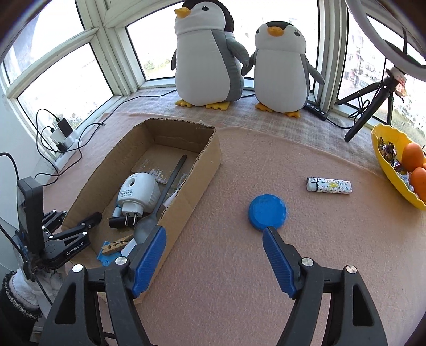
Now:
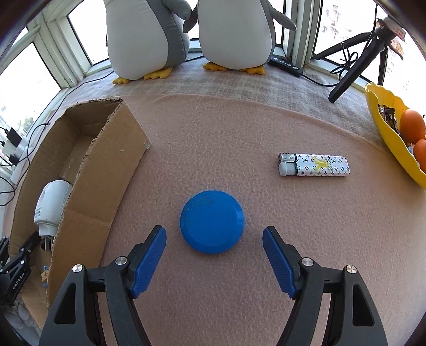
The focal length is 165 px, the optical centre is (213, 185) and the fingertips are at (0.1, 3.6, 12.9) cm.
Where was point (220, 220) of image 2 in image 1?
[273, 211]
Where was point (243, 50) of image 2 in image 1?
[286, 97]
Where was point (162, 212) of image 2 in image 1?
[234, 206]
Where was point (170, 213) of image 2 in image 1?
[239, 207]
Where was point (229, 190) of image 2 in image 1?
[277, 196]
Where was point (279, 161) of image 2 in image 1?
[307, 181]
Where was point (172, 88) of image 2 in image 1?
[233, 121]
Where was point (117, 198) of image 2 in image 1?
[201, 193]
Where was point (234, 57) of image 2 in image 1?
[279, 101]
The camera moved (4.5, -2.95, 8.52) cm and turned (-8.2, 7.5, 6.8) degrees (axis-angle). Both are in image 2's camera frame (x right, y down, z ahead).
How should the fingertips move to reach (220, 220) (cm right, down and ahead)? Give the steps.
Same point in image 1: (273, 211)
Lens distortion: small
With the camera's turn undone = (273, 211) rotated by (8.2, -7.5, -6.8) degrees = (250, 181)
Shift in y = 181 − 220 = -39 px
Pixels from centre = 181 − 185 = -4 px
Depth = (focal length × move down − pixels from centre × move ahead) / shift = (165 × (-2.95) − (-4) × 8.52) / (-39) = (-486.75 − (-34.08)) / (-39) = -452.67 / (-39) = 11.6 cm
Right of the camera = (x − centre x) × depth / focal length = (220 − 213) × 11.6 / 165 = 0.5 cm
Down from the camera = (y − centre y) × depth / focal length = (220 − 185) × 11.6 / 165 = 2.5 cm
Offset = (right, down, depth) − fingertips = (0.5, 2.5, 11.6) − (0.1, 3.6, 12.9) = (0.4, -1.1, -1.3) cm
Is that point where the fingertips would close? maybe
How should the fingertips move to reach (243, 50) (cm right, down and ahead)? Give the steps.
Same point in image 1: (286, 97)
Lens distortion: too large to triangulate
Depth ≈ 18.4 cm
Right of the camera ≈ 4.5 cm
Down from the camera ≈ -20.3 cm
Offset = (right, down, depth) − fingertips = (4.5, -20.3, 18.4) − (0.1, 3.6, 12.9) = (4.4, -23.9, 5.5) cm
Is that point where the fingertips would close? no
